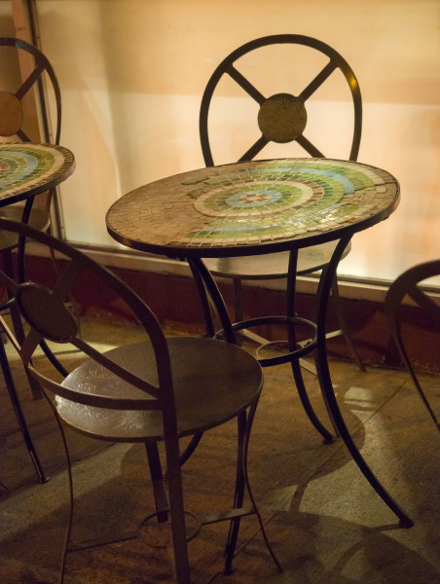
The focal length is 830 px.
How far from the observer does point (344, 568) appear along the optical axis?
198cm

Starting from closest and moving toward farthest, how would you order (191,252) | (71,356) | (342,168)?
(191,252) → (342,168) → (71,356)

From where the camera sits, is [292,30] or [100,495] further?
[292,30]

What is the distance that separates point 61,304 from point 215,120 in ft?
6.22

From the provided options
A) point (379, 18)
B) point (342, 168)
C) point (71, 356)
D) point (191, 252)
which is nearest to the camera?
point (191, 252)

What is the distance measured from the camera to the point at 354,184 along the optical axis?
2.12 metres

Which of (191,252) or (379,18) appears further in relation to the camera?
(379,18)

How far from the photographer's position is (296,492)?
7.55 feet

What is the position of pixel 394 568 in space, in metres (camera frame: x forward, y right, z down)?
(1.97, 0.42, 0.66)

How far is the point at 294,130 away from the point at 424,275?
1.27 meters

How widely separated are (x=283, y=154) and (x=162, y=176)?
1.89 feet

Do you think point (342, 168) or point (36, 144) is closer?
point (342, 168)

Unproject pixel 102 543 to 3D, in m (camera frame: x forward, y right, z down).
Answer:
(1.97, -0.28, 0.60)

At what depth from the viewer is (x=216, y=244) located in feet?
5.87

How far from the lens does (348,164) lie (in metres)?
2.30

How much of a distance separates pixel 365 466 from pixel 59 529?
837mm

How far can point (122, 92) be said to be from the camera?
3.43 metres

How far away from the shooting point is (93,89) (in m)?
3.49

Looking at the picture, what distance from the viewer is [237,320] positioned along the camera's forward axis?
9.43 ft

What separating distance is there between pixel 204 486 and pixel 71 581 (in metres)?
0.50

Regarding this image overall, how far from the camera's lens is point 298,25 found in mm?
2947

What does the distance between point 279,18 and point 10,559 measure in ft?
6.62

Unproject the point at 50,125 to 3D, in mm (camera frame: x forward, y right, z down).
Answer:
(3646, -747, -734)
